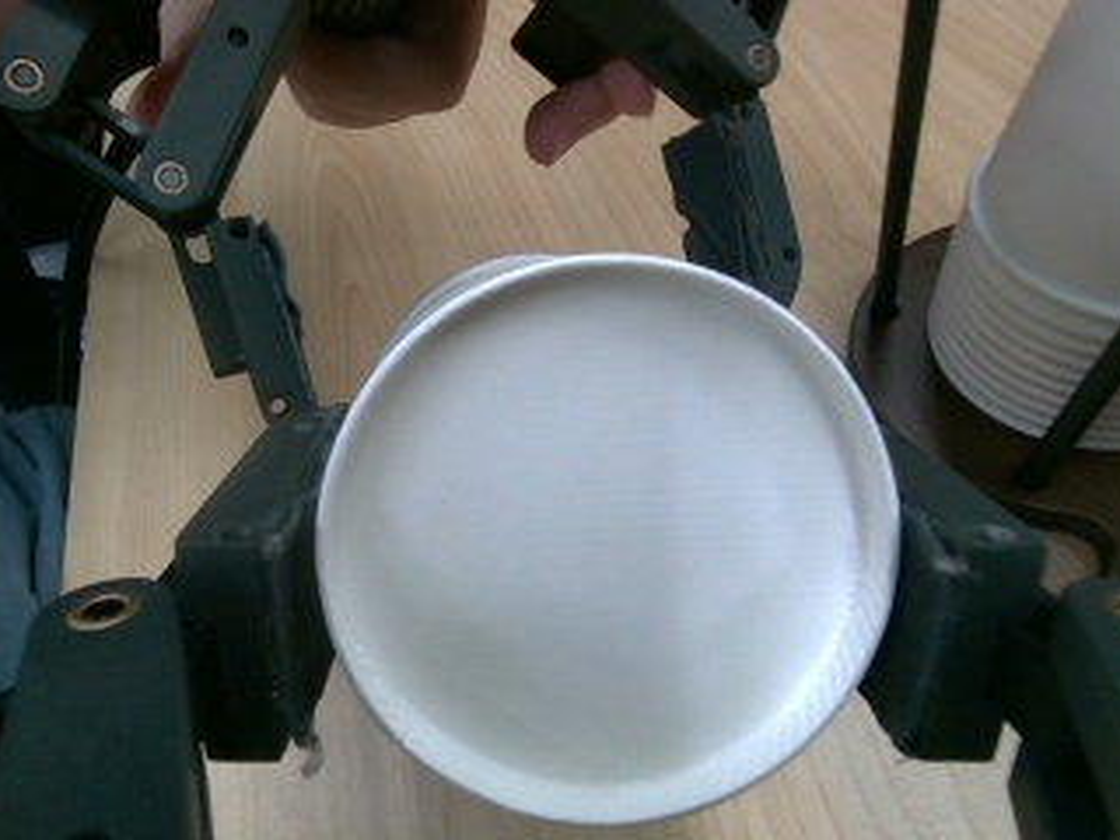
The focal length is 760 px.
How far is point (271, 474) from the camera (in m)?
0.081
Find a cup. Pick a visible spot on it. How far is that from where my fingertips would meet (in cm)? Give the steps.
Where the fingertips would meet: pixel (569, 463), depth ≈ 11.2 cm
Cup: pixel (603, 526), depth ≈ 7.4 cm
Forward = object depth − fingertip depth = 7.4 − 11.2 = -3.8 cm
Right of the fingertips ≈ 0.0 cm
Down from the fingertips ≈ 0.4 cm
Distance = √(forward² + right² + down²) = √((-3.8)² + 0.0² + 0.4²) = 3.8 cm
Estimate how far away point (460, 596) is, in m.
0.074
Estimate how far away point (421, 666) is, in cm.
7.4
